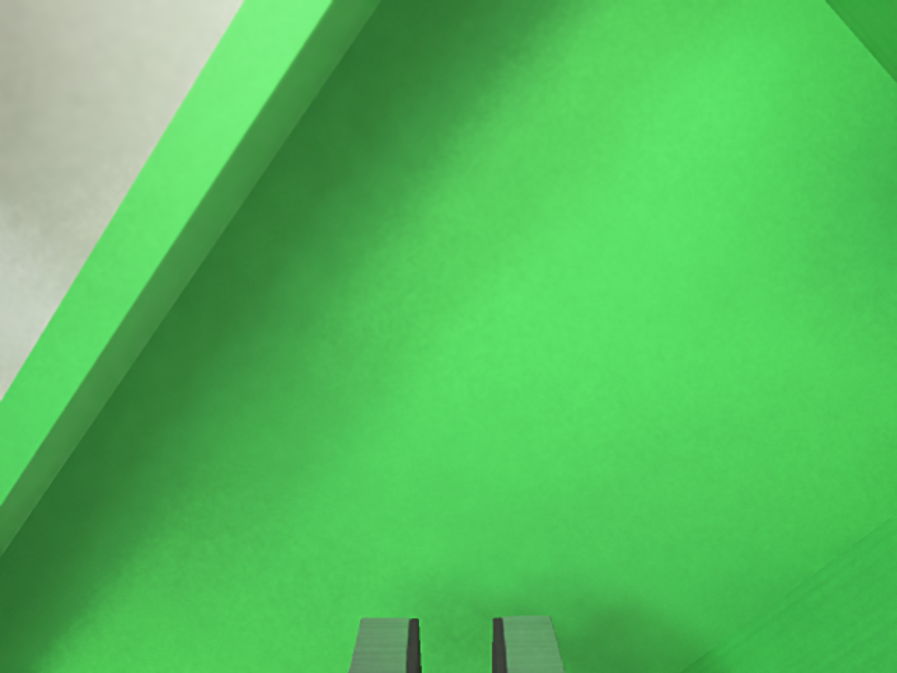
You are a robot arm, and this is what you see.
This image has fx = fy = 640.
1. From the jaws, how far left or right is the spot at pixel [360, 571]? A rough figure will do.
0.02 m to the left, approximately.
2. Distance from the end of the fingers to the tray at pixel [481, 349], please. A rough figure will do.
Approximately 0.06 m.
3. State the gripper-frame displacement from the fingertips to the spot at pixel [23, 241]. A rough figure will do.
0.08 m to the left, 0.07 m up and 0.03 m forward from the fingertips.
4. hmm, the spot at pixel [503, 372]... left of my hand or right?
right
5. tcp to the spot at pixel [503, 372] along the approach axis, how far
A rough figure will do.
0.03 m more.
